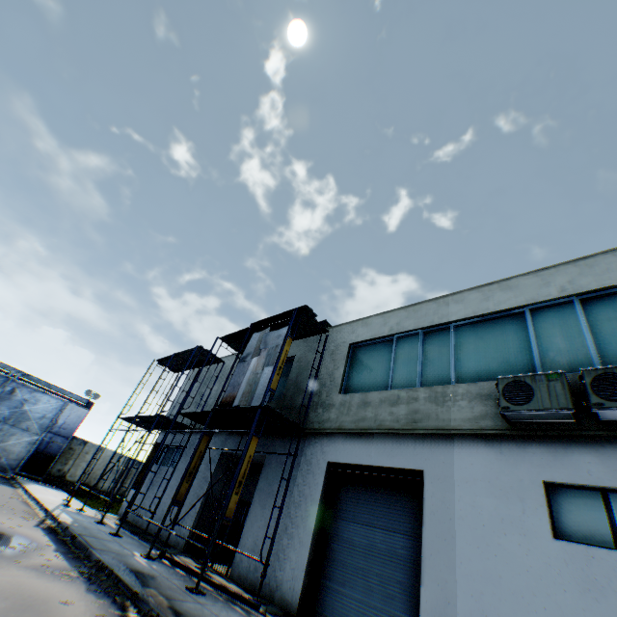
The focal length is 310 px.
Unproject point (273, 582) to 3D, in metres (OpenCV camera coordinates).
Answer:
(-1.08, 8.38, 9.43)

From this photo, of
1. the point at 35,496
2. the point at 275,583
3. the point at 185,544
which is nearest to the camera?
the point at 275,583

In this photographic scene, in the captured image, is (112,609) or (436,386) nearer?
(112,609)

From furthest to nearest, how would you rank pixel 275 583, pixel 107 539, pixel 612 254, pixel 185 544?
pixel 185 544 > pixel 107 539 > pixel 275 583 > pixel 612 254

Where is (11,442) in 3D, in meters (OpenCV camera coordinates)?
(-21.21, 9.59, 22.00)

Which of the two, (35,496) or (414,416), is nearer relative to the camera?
(414,416)

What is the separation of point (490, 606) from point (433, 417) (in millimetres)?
3976

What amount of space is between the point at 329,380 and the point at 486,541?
7.17m

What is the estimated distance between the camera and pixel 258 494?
39.2 ft

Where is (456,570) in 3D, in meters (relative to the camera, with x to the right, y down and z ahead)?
(3.27, 5.78, 6.81)

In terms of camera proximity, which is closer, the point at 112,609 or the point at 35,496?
the point at 112,609

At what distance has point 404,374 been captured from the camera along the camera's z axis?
10805mm

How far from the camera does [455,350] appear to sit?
10.1 metres

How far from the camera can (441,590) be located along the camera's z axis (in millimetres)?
6781

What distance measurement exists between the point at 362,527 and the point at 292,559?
2.51 metres

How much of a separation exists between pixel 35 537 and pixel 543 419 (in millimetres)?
13544

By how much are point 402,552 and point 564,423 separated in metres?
5.09

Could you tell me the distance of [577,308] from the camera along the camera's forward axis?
832cm

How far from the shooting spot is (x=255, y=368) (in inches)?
474

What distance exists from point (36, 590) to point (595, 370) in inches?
449

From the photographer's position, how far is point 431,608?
671 cm

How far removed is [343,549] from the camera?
8969mm

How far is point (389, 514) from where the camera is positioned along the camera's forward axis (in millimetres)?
8703
